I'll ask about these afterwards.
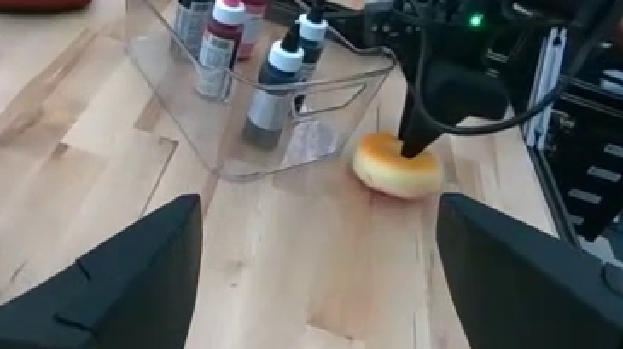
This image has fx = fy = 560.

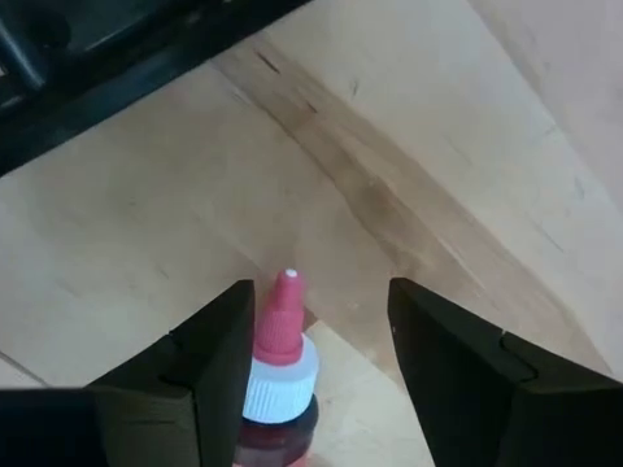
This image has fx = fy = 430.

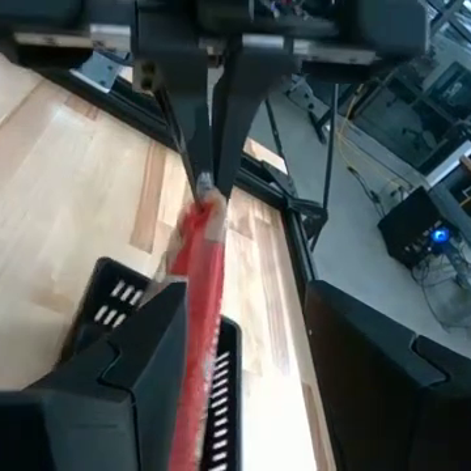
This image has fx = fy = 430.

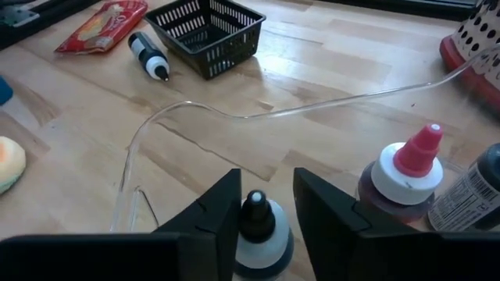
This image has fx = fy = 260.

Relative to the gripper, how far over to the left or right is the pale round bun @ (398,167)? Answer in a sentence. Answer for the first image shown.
The arm's lateral step to align the jaws with the pale round bun @ (398,167) is 98 millimeters right.
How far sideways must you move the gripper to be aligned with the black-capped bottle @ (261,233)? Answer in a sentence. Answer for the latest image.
Lining my fingers up with the black-capped bottle @ (261,233) takes a sideways move of 6 millimeters left.
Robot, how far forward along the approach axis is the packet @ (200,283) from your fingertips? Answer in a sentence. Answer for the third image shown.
The forward offset of the packet @ (200,283) from the gripper's fingertips along the approach axis is 54 millimeters.
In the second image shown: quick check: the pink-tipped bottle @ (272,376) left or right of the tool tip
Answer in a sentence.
Compared with the jaws, the pink-tipped bottle @ (272,376) is off to the left.
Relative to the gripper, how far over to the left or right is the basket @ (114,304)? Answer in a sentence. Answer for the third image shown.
Centering the tool tip on the basket @ (114,304) calls for a sideways translation of 81 millimeters left.
